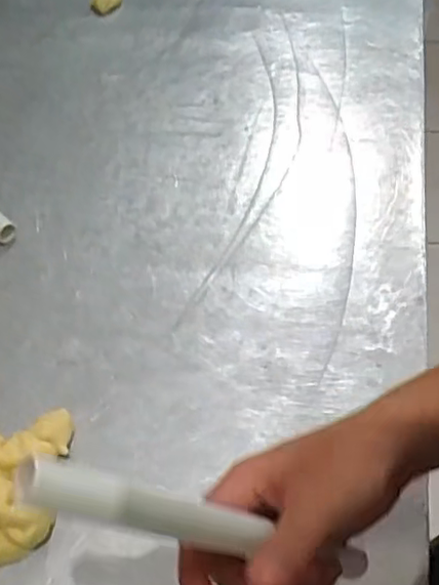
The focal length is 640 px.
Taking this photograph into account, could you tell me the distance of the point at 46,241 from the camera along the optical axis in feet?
1.87

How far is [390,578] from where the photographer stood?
433 millimetres

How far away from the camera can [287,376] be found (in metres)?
0.49

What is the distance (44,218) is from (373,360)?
316 mm

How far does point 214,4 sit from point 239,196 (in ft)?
0.95

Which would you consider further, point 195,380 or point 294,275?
point 294,275

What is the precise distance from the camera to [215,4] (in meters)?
0.75

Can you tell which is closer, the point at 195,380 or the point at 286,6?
the point at 195,380

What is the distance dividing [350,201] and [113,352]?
249 millimetres

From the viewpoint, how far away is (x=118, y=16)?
2.432ft

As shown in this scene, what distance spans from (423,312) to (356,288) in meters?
0.06

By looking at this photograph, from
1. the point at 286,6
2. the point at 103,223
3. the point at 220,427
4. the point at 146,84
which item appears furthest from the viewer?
the point at 286,6

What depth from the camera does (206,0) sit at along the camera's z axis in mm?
755

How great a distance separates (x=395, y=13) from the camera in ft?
2.40

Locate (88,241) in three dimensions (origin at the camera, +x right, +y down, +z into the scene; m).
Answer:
(-0.115, -0.045, 0.566)

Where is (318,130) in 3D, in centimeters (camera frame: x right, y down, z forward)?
(9.5, -15.6, 63.3)

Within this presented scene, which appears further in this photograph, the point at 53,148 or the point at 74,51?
the point at 74,51

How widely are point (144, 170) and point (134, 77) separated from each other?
0.13 metres

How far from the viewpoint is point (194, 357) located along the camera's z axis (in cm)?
50.2

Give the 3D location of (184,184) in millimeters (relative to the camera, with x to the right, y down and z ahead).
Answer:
(-33, -100, 604)

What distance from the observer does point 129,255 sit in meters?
0.56

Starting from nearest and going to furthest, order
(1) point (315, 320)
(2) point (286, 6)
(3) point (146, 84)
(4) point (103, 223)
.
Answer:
(1) point (315, 320) → (4) point (103, 223) → (3) point (146, 84) → (2) point (286, 6)

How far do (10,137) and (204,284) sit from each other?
0.26 m
